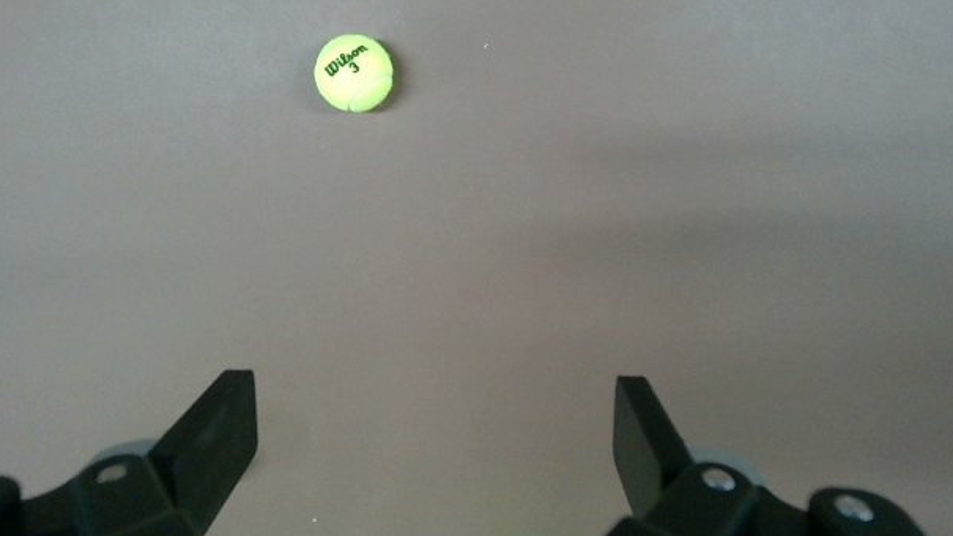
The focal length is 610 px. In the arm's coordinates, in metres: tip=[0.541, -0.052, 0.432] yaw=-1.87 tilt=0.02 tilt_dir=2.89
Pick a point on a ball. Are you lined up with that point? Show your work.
Ball: pixel (352, 65)
Going straight down, the gripper lands at: (463, 192)
Offset right in the image ~ -0.091 m
Offset up in the image ~ 0.119 m
Image right, in the arm's axes = (cos(yaw), sin(yaw)) = (cos(-1.87), sin(-1.87)) = (-0.295, -0.956)
Image up, in the arm's axes = (-sin(yaw), cos(yaw)) = (0.956, -0.295)
Move = offset right * image right + offset up * image up = -0.091 * (-0.295, -0.956) + 0.119 * (0.956, -0.295) = (0.141, 0.052) m
Target = tip + move = (0.541, -0.052) + (0.141, 0.052) = (0.682, 0.000) m
Length of the move = sqrt(0.141**2 + 0.052**2) = 0.150 m
Lined up (within 0.02 m)? 0.150 >= 0.02, so no
